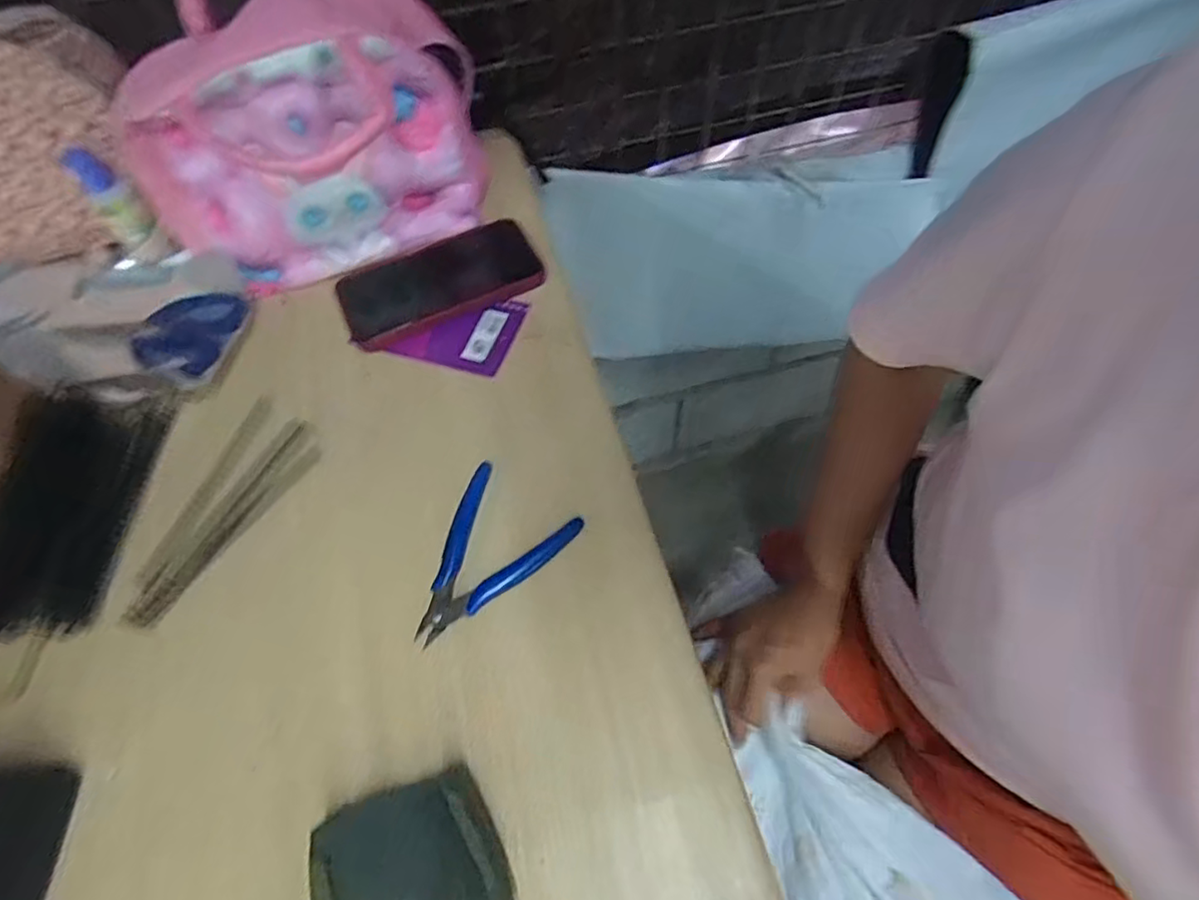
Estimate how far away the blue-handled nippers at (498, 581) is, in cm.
39.2
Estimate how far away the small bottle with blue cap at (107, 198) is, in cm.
49.1
